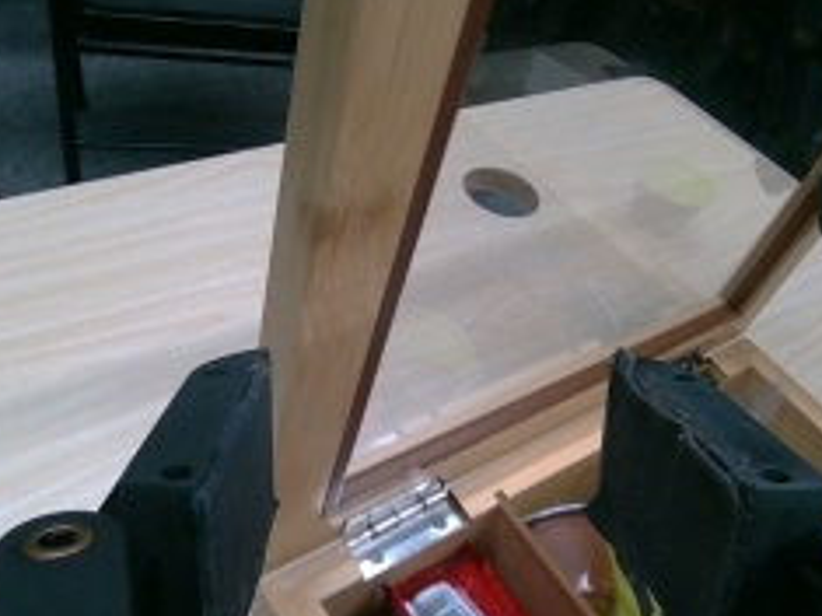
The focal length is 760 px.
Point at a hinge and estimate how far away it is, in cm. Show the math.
Pixel: (386, 533)
Endpoints: (389, 501), (416, 550)
Span in pixels = √((416 − 389)² + (550 − 501)²) = 56 px
True span ≈ 1.6 cm
Depth = focal length × true span / span in pixels = 760 × 1.6 / 56 = 21.7 cm
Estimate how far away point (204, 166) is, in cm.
43.1
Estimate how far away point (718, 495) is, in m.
0.07
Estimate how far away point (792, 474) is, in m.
0.07
